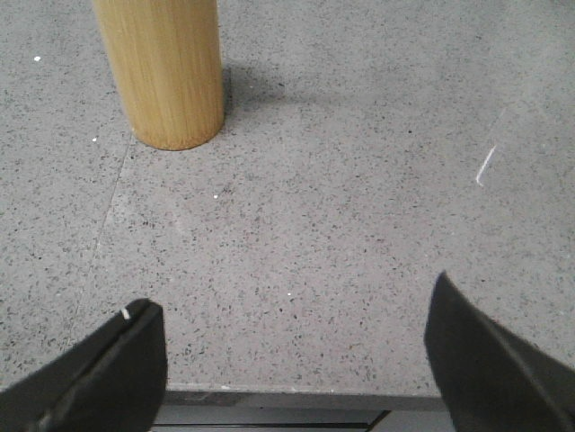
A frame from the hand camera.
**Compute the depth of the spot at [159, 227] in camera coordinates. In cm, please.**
It's 31.7 cm away.

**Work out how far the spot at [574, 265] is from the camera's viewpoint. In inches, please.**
12.3 in from the camera.

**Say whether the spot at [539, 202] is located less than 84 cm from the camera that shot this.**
yep

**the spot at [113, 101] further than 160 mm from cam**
yep

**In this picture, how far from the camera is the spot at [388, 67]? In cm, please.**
Somewhere near 44.2 cm.

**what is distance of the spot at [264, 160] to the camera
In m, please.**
The spot at [264, 160] sits about 0.360 m away.

